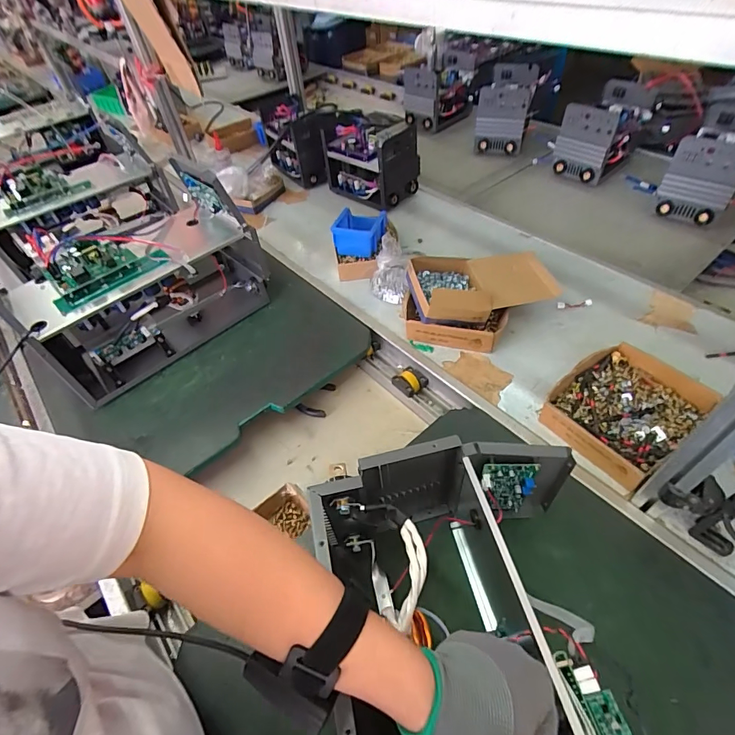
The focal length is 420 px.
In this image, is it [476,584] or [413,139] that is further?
[413,139]

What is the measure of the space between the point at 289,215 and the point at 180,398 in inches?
26.70

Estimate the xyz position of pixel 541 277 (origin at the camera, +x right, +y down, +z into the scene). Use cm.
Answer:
(36.3, -18.6, 87.1)

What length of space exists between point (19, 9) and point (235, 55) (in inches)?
34.98

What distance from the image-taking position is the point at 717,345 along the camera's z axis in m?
0.792

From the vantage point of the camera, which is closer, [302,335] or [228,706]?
[228,706]

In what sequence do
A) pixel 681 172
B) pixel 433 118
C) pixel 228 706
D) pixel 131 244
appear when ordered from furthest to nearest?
1. pixel 433 118
2. pixel 681 172
3. pixel 131 244
4. pixel 228 706

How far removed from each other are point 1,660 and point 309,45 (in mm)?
2462

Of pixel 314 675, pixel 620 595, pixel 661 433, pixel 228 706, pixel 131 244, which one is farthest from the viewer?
pixel 131 244

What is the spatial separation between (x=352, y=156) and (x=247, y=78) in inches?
55.67

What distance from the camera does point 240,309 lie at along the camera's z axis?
0.992 m

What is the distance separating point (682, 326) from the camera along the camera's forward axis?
0.853 m

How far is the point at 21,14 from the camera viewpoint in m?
1.741

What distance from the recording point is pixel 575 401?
28.43 inches

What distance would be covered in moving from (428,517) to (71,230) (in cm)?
114.6

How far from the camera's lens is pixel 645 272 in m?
1.003

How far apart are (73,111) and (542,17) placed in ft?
5.722

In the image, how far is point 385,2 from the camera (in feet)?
1.465

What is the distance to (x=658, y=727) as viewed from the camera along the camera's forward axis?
456 mm

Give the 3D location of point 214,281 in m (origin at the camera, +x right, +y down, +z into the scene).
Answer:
(-0.388, -0.217, 1.060)

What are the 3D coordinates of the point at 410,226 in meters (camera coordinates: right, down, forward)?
(0.120, -0.396, 1.173)

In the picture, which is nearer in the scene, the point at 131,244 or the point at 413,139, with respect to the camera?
the point at 131,244

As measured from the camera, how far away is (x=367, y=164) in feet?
3.830
